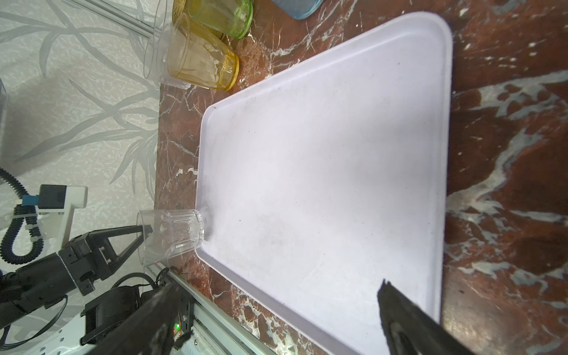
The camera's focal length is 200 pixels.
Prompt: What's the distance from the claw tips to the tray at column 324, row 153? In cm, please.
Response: 14.9 centimetres.

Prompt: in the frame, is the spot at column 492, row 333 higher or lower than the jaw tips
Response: Lower.

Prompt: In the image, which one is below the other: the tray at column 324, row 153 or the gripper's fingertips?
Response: The gripper's fingertips.

